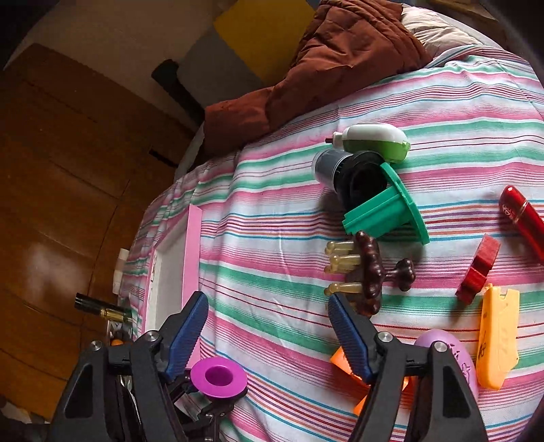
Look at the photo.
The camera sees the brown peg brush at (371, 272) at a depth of 11 cm.
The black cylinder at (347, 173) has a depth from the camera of 15 cm.
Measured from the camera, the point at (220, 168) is 44 cm away.
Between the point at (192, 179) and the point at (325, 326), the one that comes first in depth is the point at (325, 326).
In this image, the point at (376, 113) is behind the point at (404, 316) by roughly 9 cm.
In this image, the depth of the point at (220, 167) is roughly 44 cm.
